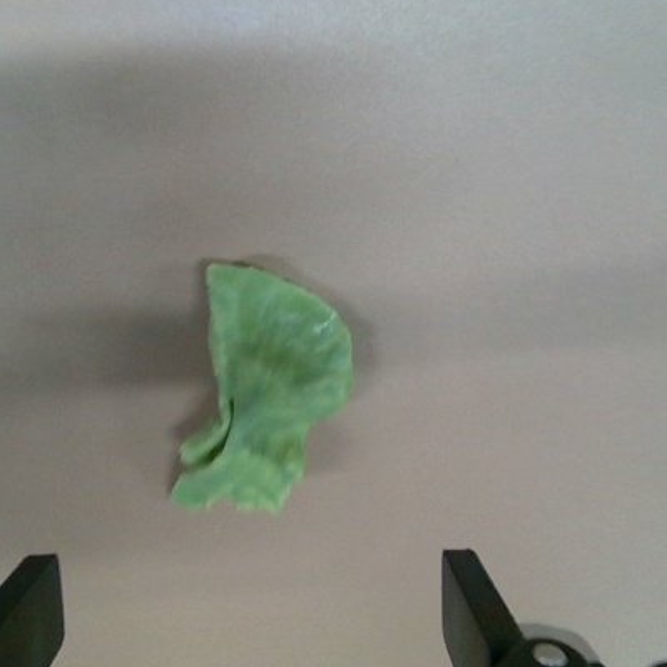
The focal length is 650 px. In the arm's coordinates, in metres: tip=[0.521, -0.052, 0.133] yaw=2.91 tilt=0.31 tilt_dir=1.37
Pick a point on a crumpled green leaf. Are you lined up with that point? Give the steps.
Crumpled green leaf: at (263, 395)
Spot straight below the gripper: (265, 340)
Error right in the picture ≈ -0.002 m
Error up in the picture ≈ -0.027 m
Picture right, in the arm's axes = (cos(yaw), sin(yaw)) = (cos(2.91), sin(2.91)) = (-0.973, 0.230)
Picture up, in the arm's axes = (-sin(yaw), cos(yaw)) = (-0.230, -0.973)
Move = error right × picture right + error up × picture up = -0.002 × (-0.973, 0.230) + (-0.027) × (-0.230, -0.973) = (0.008, 0.026) m
Goal = tip + move = (0.521, -0.052) + (0.008, 0.026) = (0.529, -0.026) m
Length of the move = √(0.008² + 0.026²) = 0.027 m
Lined up (within 0.02 m)? 0.027 ≥ 0.02, so no
